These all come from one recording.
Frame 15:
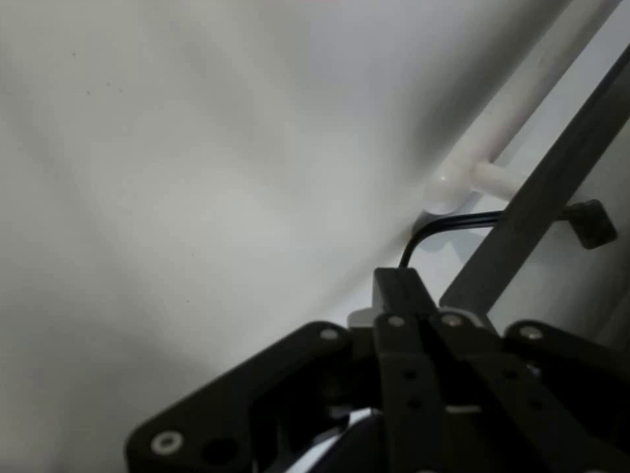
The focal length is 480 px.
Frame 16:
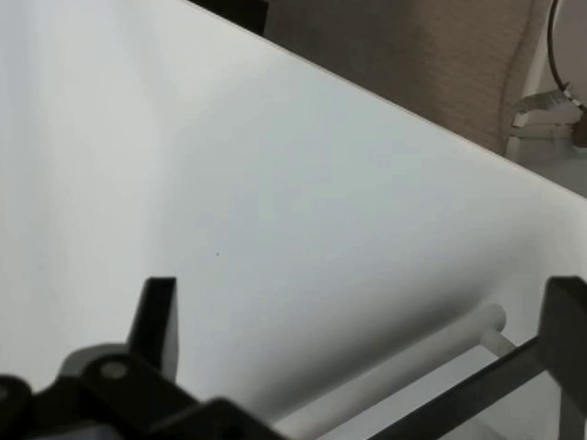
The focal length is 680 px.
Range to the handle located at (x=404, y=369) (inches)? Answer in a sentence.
That's 16 inches.
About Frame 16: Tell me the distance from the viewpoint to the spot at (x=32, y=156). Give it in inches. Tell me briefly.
Close to 12 inches.
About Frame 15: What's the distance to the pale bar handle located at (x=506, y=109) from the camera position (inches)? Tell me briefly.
Around 9 inches.
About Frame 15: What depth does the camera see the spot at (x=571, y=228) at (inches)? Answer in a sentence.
The depth is 11 inches.
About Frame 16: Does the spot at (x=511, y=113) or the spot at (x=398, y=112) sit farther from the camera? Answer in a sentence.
The spot at (x=511, y=113) is deeper.
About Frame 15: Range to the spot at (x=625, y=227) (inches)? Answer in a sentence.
I'd say 12 inches.
